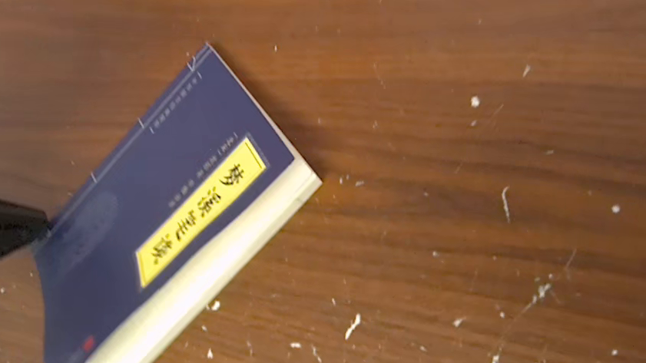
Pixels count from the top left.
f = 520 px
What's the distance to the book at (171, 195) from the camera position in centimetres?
33.1 centimeters
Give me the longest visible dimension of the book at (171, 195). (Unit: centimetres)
20.9 centimeters
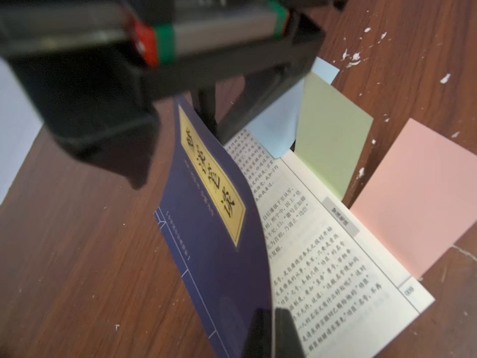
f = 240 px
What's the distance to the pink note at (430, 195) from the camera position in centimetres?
14.6 centimeters
